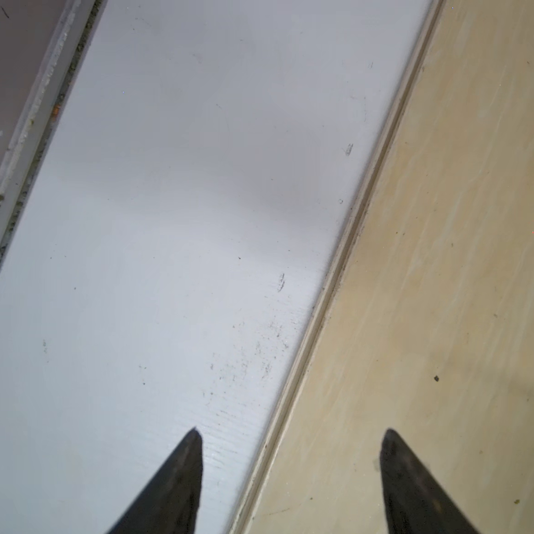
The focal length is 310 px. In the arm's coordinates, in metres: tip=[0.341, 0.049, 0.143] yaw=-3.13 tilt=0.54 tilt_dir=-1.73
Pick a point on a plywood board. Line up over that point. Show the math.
Plywood board: at (525, 329)
Where the gripper would land: (272, 355)
Gap right in the picture: about 0.184 m
Gap up in the picture: about 0.016 m
Picture right, in the arm's axes = (cos(yaw), sin(yaw)) = (cos(-3.13), sin(-3.13)) = (-1.000, -0.012)
Picture up, in the arm's axes = (-sin(yaw), cos(yaw)) = (0.012, -1.000)
Move = gap right * picture right + gap up * picture up = 0.184 * (-1.000, -0.012) + 0.016 * (0.012, -1.000) = (-0.184, -0.018) m
New position = tip + move = (0.341, 0.049) + (-0.184, -0.018) = (0.157, 0.031) m
Distance to move = sqrt((-0.184)^2 + (-0.018)^2) = 0.185 m
Lined up before moving (within 0.02 m)? 0.185 >= 0.02, so no
